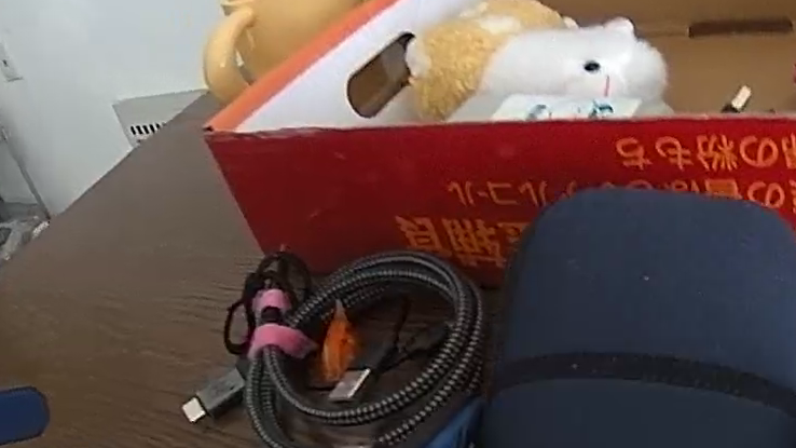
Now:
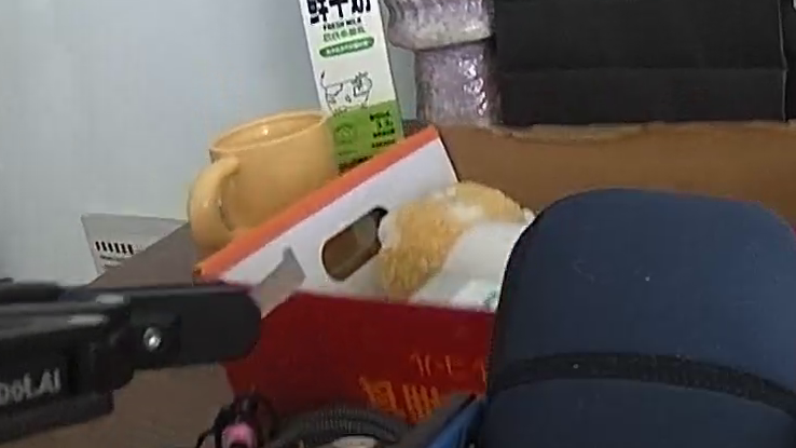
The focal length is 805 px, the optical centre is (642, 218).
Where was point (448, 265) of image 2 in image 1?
[484, 83]
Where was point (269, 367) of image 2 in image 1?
[298, 219]
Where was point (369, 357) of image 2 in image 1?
[403, 194]
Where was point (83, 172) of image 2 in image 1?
[108, 60]
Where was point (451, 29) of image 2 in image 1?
out of view
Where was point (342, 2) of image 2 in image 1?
out of view
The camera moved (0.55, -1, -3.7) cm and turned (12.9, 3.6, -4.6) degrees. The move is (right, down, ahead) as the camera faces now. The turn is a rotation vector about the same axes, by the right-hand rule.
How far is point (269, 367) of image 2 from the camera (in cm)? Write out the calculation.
In image 1: (298, 219)
Lens distortion: too large to triangulate
Depth ~ 31.8 cm
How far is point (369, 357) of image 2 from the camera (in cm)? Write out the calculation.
In image 1: (403, 194)
Lens distortion: too large to triangulate
Depth ~ 29.3 cm
